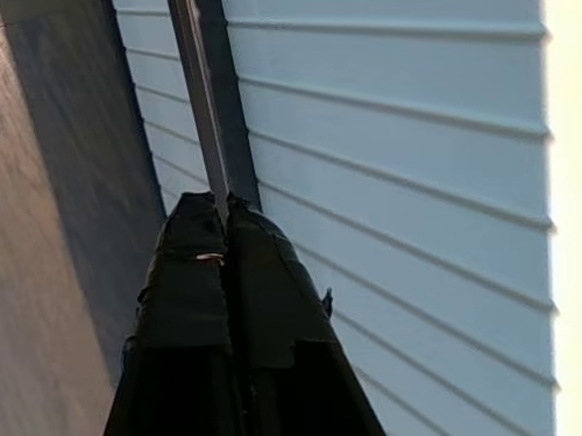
1. does the camera sit more than 0.2 m from the bar handle at (194, 52)
yes
2. Compute the depth of the point at (11, 31) in camera coordinates. Reply in plain English.
Its depth is about 0.500 m.
3. Distance from the bar handle at (194, 52) to the point at (76, 201)? Reply in plain English.
That's roughly 0.296 m.
4. How far into the scene is the point at (373, 270), counting from the camera? Reply in plain English.
The depth is 0.255 m.
